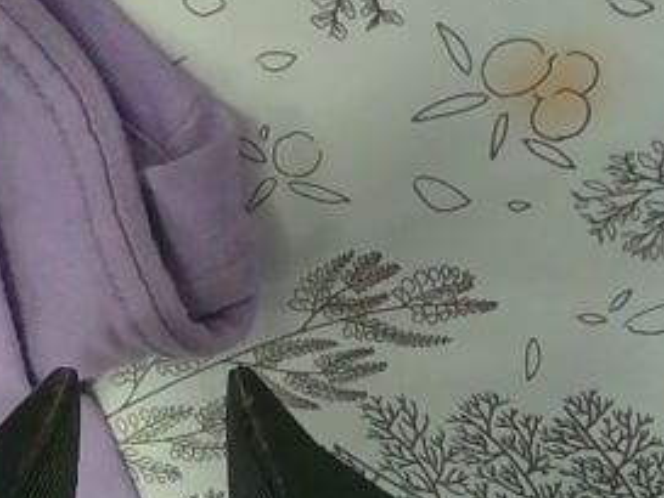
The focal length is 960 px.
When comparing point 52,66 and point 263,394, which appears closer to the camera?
point 263,394

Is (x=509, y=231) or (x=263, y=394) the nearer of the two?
(x=263, y=394)

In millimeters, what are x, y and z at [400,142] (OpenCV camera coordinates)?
(10, -17, 157)

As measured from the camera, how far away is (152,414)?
186 mm

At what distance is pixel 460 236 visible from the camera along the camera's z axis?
16.0 cm

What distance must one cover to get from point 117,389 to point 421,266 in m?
0.066

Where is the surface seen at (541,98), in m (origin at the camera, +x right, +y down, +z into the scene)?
(0.030, -0.022, 0.151)

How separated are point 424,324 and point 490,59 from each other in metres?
0.045

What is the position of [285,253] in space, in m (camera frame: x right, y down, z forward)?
(-0.008, 0.001, 0.168)

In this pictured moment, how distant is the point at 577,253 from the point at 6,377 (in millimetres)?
106

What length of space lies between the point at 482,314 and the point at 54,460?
0.268 feet

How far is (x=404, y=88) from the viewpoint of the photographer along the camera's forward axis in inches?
6.07

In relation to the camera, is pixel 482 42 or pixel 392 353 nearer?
pixel 482 42

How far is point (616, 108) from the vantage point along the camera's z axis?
0.149 metres

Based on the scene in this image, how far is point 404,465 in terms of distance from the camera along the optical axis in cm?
17.7

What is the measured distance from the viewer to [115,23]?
15.9cm

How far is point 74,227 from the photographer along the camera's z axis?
0.548ft

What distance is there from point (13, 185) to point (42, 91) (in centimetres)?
2.1

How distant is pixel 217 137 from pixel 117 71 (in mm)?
21

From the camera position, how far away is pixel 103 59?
0.529 feet

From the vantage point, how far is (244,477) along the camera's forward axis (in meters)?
0.116
